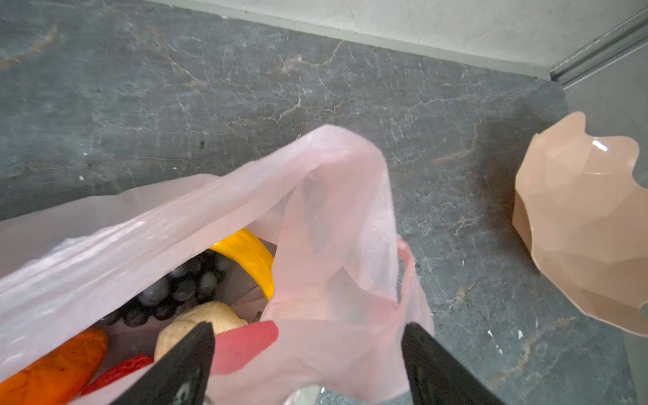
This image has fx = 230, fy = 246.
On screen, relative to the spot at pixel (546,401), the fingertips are higher.
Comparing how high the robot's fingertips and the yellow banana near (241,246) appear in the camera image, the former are lower.
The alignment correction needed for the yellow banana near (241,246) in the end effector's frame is 0.056 m to the left and 0.032 m down.
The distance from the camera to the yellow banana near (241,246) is 0.194 m.
